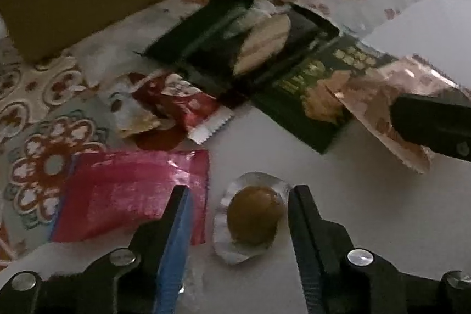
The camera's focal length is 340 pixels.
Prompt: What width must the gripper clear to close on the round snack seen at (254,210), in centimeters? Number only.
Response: 2.3

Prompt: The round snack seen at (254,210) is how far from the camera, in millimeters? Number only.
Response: 143

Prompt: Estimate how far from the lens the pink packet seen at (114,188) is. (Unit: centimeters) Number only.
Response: 14.8

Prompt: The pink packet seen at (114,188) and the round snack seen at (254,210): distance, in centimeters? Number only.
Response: 6.6

